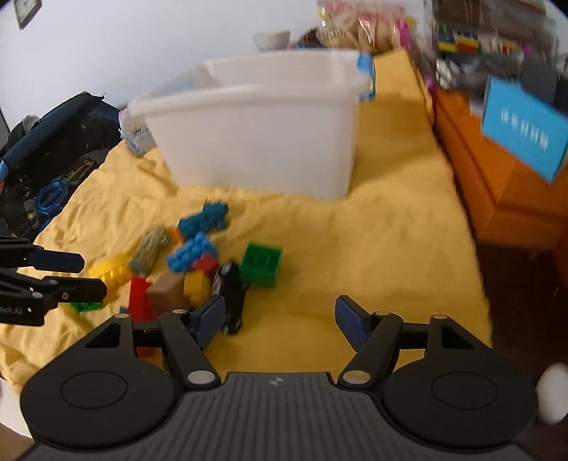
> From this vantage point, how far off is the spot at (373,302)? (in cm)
20.0 cm from the camera.
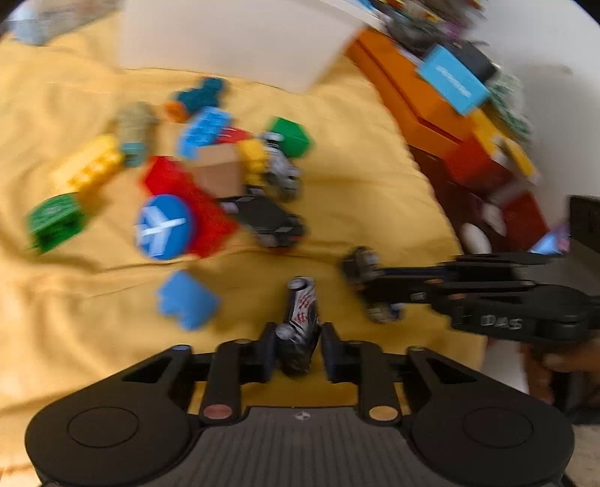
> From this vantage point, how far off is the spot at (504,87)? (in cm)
30.6 cm from the camera.
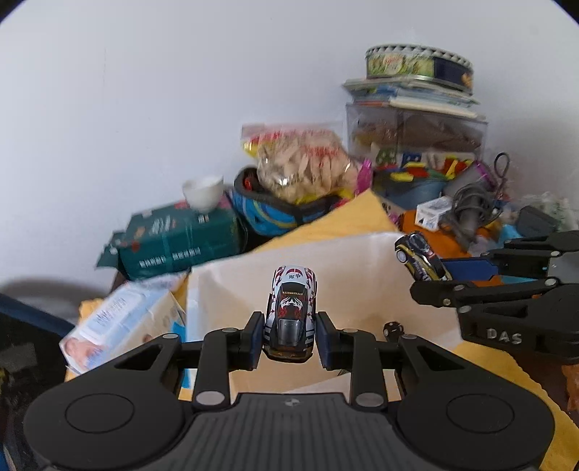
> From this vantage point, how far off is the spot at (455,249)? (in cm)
40.3 cm from the camera.
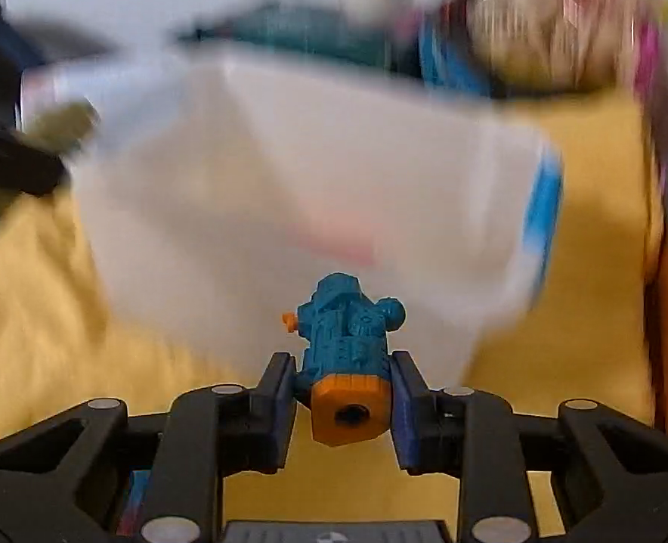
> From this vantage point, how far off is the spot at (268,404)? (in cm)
10.8 cm from the camera.
